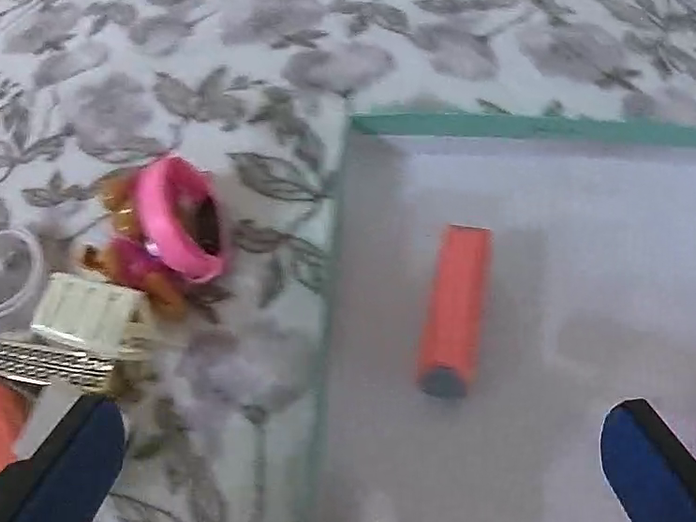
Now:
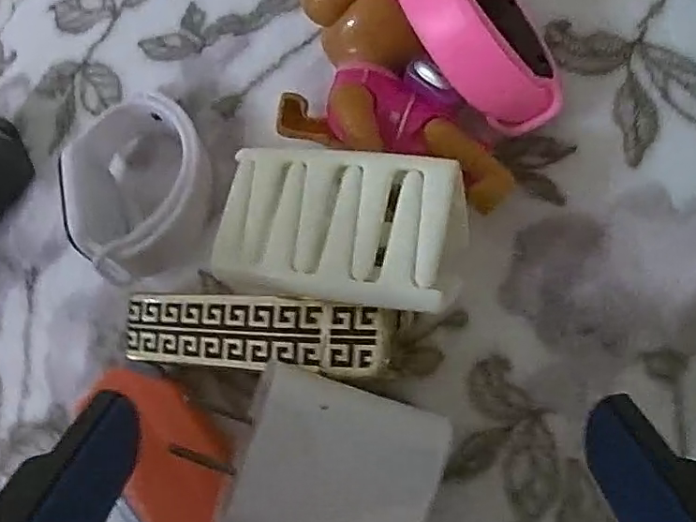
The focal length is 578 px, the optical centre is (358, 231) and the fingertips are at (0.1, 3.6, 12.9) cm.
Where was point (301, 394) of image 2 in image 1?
[57, 400]
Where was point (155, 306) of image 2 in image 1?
[5, 347]
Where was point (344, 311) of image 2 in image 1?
[92, 360]
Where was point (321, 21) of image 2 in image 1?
[111, 208]
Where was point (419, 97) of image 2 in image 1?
[148, 258]
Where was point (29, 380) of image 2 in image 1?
out of view
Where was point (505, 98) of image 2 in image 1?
[183, 265]
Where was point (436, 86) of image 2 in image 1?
[154, 255]
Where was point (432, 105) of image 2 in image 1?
[153, 263]
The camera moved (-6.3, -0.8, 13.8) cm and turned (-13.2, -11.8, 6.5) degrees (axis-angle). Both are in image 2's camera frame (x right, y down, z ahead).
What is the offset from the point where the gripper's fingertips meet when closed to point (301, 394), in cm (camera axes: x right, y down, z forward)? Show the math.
Match in image 1: (57, 400)
Lens distortion: too large to triangulate
Estimated depth ≈ 11.3 cm
Right of the camera = (x - centre x) · depth / focal length = (301 - 358) · 11.3 / 578 = -1.1 cm
Down from the camera = (y - centre y) · depth / focal length = (394 - 231) · 11.3 / 578 = 3.2 cm
From the fingertips = (right, down, depth) - fingertips = (-1.1, 3.2, 11.3) - (0.1, 3.6, 12.9) = (-1.2, -0.4, -1.6) cm
Would the fingertips close on that exact spot? yes
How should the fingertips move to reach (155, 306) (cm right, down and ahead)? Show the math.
Match in image 1: (5, 347)
Lens distortion: too large to triangulate
Estimated depth ≈ 15.6 cm
Right of the camera ≈ -5.8 cm
Down from the camera ≈ 2.1 cm
From the fingertips = (right, down, depth) - fingertips = (-5.8, 2.1, 15.6) - (0.1, 3.6, 12.9) = (-5.9, -1.5, 2.7) cm
Would the fingertips close on that exact spot? no
